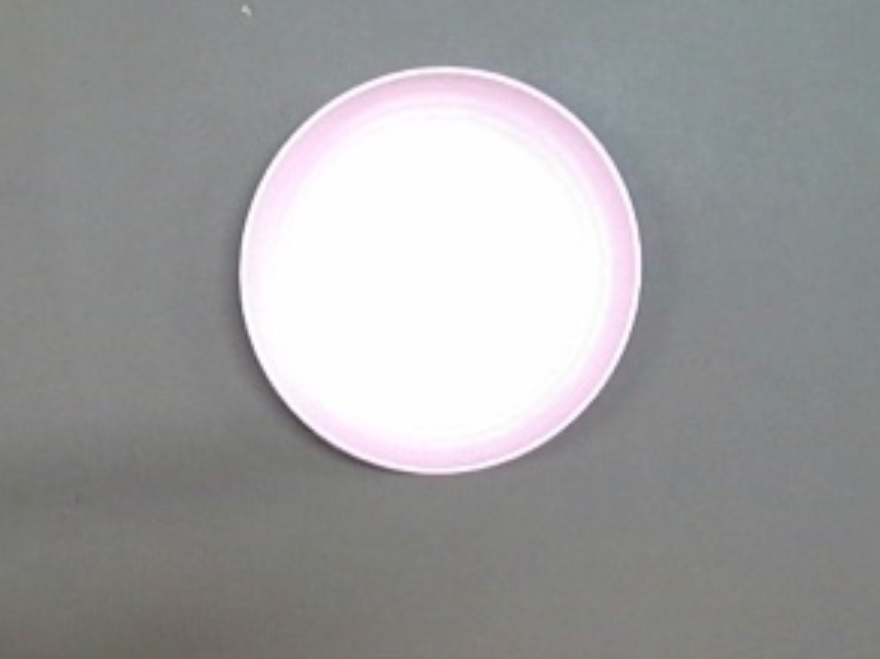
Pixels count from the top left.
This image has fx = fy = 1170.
To fit around the pink plate, the fingers should spread 20 cm.
Along the camera's viewing axis, the pink plate is 59 cm out.
